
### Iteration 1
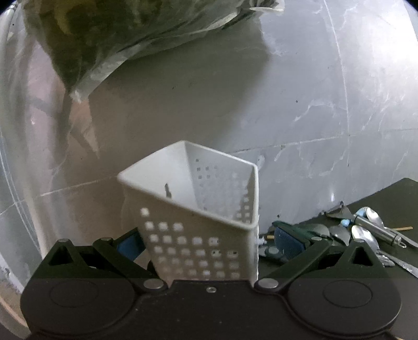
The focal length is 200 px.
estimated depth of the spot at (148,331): 3.6 cm
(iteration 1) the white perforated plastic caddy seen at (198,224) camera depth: 10.6 cm

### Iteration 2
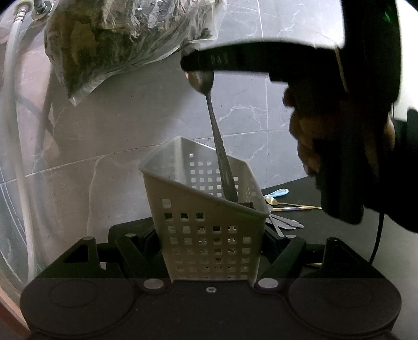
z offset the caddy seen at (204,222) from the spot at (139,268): 3.9 cm
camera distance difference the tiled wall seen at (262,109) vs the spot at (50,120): 15.7 cm

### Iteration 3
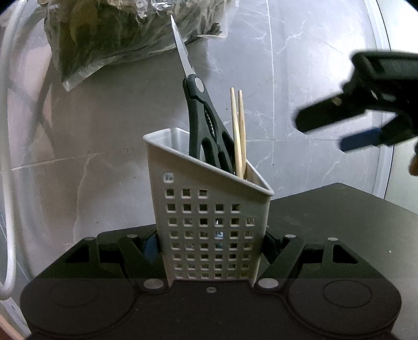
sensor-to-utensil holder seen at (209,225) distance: 11.2 cm
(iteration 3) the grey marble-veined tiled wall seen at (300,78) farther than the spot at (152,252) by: 28.3 cm

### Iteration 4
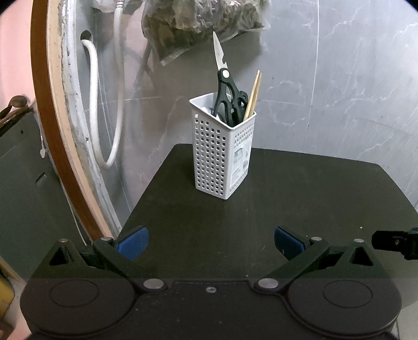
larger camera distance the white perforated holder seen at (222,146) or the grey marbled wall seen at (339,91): The grey marbled wall
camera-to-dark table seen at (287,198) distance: 36.1 cm
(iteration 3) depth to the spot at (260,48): 33.1 cm
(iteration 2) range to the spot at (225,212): 10.5 cm
